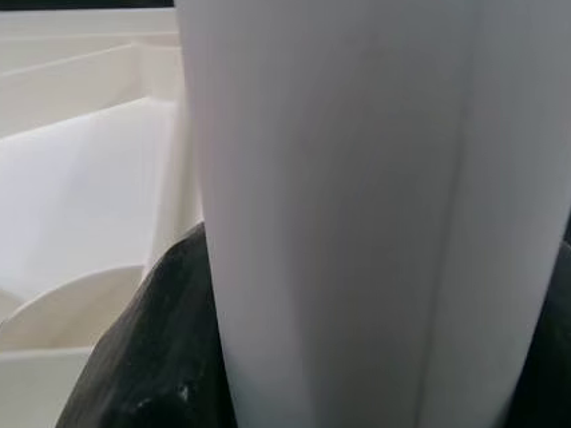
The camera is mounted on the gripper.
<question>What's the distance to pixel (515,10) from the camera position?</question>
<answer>about 0.047 m</answer>
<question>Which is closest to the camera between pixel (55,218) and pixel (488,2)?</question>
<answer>pixel (488,2)</answer>
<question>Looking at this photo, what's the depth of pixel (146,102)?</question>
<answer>about 0.364 m</answer>
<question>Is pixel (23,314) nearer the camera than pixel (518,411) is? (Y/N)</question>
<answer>N</answer>
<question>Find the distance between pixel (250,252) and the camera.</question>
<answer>about 0.054 m</answer>
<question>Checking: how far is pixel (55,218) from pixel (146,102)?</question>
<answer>about 0.133 m</answer>
